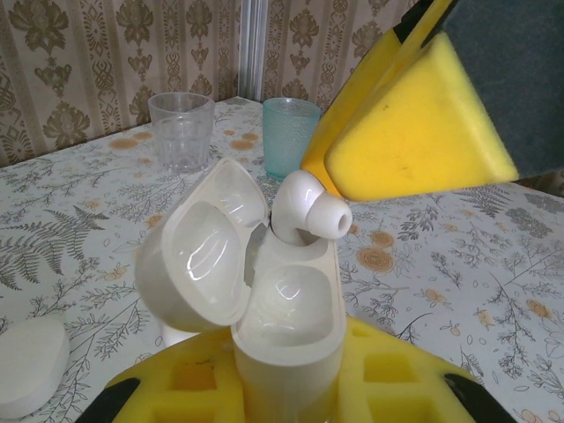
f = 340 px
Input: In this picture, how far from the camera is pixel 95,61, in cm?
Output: about 49.7cm
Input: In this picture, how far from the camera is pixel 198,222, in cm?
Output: about 6.9cm
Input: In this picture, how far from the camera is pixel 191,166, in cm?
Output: about 46.8cm
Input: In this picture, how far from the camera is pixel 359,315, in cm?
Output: about 30.3cm
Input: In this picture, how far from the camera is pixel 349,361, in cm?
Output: about 6.5cm
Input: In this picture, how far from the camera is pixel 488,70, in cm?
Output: about 7.0cm
